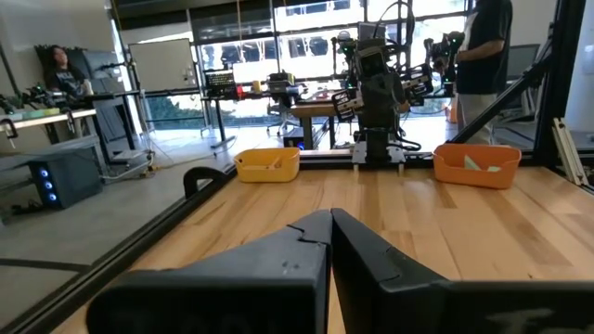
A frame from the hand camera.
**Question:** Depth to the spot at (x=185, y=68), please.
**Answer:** 173.2in

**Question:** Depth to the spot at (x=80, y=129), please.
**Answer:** 130.8in

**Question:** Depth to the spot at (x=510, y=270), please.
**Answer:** 14.0in

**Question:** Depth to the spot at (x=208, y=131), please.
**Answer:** 193.3in

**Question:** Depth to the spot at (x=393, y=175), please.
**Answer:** 27.0in

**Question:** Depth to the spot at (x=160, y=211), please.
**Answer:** 102.4in

